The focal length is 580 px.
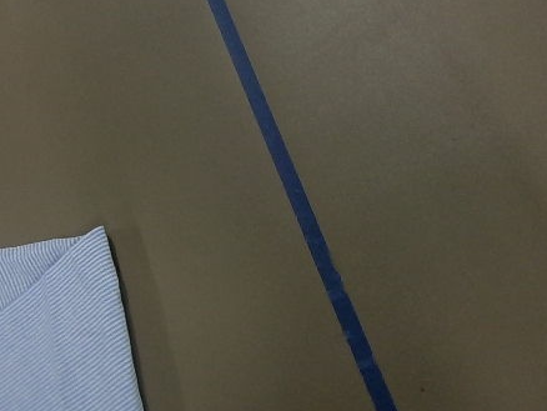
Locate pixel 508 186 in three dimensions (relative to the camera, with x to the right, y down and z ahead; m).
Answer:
(0.121, -0.010, 0.304)

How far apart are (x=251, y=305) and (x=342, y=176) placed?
0.290ft

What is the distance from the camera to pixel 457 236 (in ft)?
1.01

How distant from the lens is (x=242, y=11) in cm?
35.1

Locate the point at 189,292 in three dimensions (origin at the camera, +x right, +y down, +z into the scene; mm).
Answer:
(-49, 51, 338)

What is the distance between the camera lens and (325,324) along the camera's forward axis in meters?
0.32

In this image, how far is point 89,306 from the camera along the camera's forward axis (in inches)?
13.29

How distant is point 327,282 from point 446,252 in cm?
6.4

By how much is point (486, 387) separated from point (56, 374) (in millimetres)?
238

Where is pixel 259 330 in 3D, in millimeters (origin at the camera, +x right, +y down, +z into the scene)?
(-8, 69, 325)

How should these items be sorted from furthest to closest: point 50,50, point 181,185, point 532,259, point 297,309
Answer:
point 50,50 > point 181,185 > point 297,309 > point 532,259

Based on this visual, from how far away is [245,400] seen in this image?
32.3cm

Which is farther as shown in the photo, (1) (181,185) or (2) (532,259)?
(1) (181,185)

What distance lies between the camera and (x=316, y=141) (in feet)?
1.09

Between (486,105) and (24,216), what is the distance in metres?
0.29

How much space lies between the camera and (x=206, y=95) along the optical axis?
1.150ft

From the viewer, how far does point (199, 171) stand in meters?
0.35

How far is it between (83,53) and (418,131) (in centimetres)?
22.3

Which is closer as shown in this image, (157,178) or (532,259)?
(532,259)

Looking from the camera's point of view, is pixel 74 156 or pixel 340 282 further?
pixel 74 156

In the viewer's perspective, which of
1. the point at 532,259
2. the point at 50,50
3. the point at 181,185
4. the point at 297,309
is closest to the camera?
the point at 532,259

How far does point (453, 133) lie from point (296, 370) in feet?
0.50

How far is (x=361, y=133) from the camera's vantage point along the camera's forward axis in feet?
1.07
